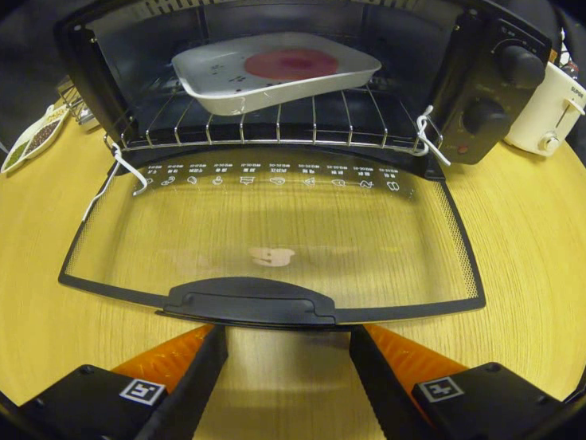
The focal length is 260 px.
1. what depth is the surface at (332, 379) at
(a) 6.0 cm (b) 11.8 cm
(b)
2. Along the viewing direction, how far away is the black toaster oven at (476, 81)?
(a) 11.0 cm (b) 7.4 cm
(a)
3. Distance from camera to the door handle at (251, 302): does it exceed 6 cm?
(a) Yes (b) No
(a)
4. is the surface at (212, 340) nearer to camera compared to the white dish at (272, 78)
(a) Yes (b) No
(a)
5. camera distance: the surface at (214, 366) less than the surface at (423, 289)?
(a) No (b) Yes
(b)
